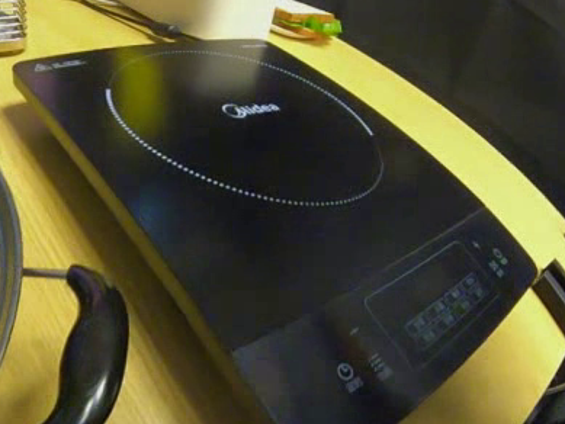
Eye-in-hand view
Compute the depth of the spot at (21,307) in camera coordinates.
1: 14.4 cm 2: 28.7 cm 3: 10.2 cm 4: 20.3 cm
4
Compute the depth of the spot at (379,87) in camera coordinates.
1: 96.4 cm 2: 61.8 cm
2
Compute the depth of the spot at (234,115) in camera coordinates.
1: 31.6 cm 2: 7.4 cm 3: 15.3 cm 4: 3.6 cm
1
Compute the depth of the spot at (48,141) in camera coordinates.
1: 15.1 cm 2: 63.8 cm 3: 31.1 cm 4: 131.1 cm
3
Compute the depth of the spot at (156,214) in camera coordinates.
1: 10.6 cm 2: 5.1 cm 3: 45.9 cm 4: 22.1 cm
4
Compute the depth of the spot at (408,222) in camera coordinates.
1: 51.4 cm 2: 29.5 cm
2
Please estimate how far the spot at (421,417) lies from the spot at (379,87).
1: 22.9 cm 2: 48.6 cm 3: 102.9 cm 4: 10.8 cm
2
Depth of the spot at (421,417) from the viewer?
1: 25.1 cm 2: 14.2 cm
1
